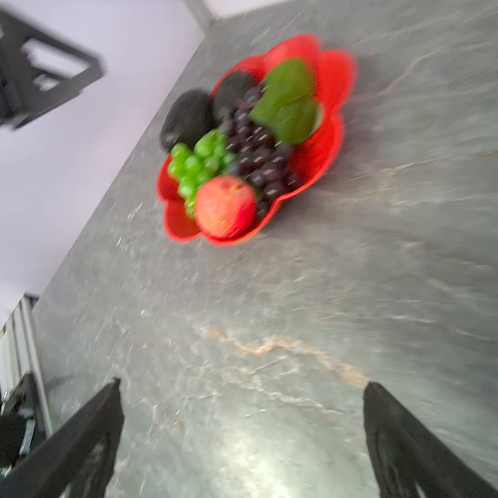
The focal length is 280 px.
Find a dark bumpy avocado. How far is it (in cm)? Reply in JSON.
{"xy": [189, 120], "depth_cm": 34.4}
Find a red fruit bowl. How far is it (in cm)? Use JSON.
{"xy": [333, 64], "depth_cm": 27.3}
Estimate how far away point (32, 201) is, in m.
0.580
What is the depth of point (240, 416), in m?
0.238
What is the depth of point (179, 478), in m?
0.248
